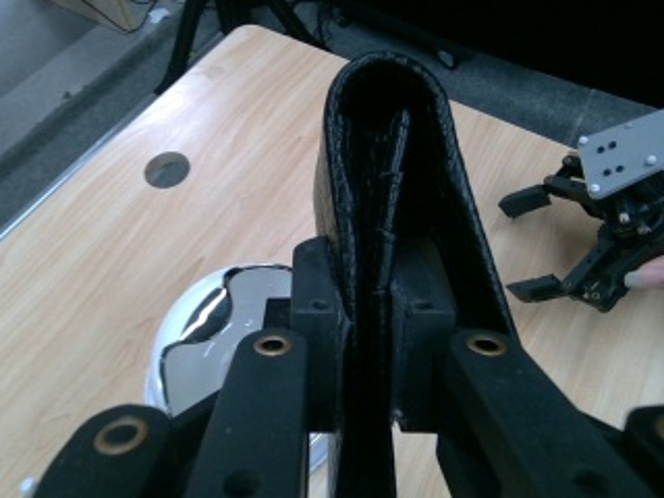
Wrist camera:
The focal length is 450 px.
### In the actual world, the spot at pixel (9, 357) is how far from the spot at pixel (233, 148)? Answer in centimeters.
roughly 29.1 centimeters

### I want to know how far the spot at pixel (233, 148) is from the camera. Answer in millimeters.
488 millimeters from the camera.

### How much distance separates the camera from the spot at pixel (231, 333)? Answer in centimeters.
It's roughly 26.6 centimeters from the lens.

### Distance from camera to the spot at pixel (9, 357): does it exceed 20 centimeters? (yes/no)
Yes.

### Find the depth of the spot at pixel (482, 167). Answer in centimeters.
Somewhere near 47.7 centimeters.

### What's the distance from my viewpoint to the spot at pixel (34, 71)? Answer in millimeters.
1396 millimeters or so.

